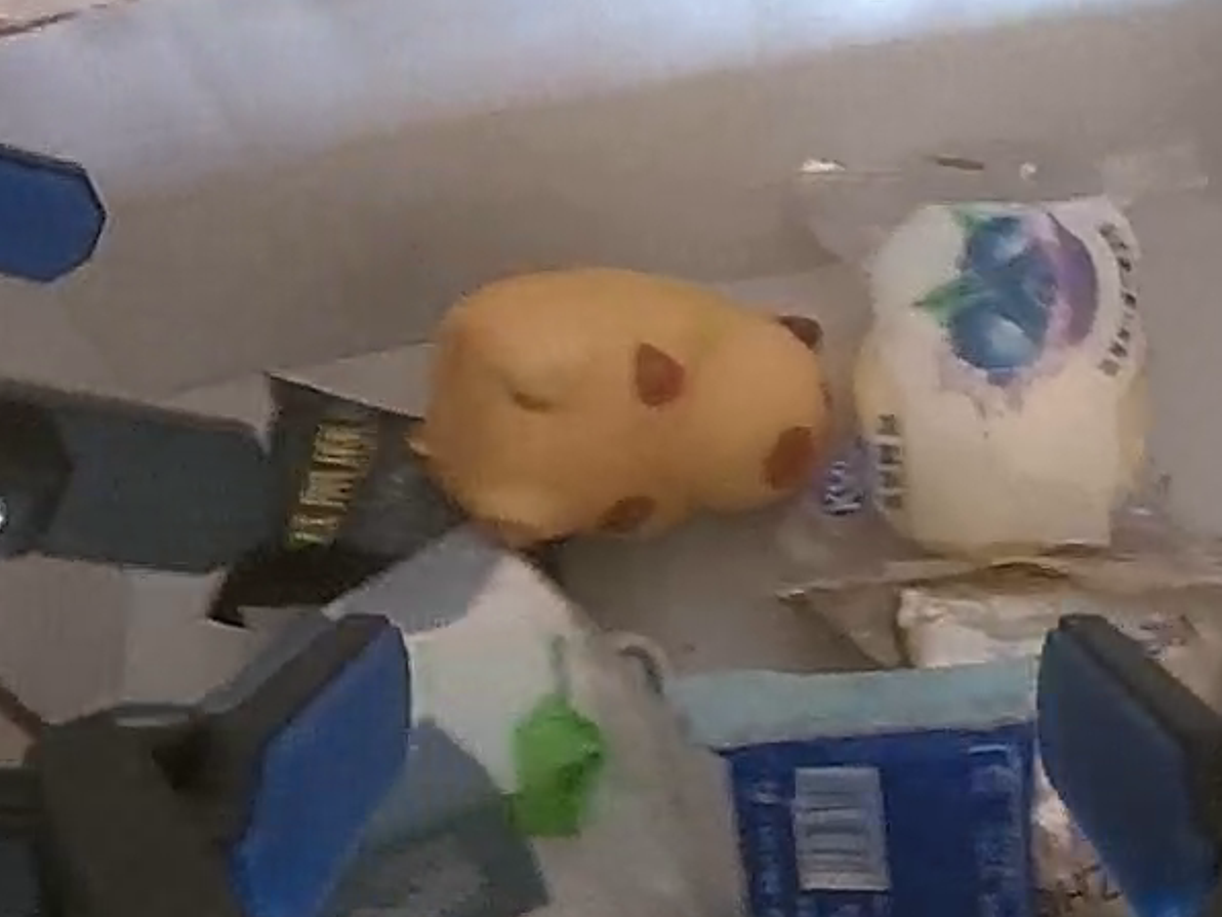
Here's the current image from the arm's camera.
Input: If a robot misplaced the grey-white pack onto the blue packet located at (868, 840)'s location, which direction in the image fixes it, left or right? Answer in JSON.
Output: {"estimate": "left"}
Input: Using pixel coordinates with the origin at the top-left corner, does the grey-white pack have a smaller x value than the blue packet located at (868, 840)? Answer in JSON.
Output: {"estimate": "yes"}
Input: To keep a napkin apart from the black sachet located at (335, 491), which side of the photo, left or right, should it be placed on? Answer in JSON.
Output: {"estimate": "right"}
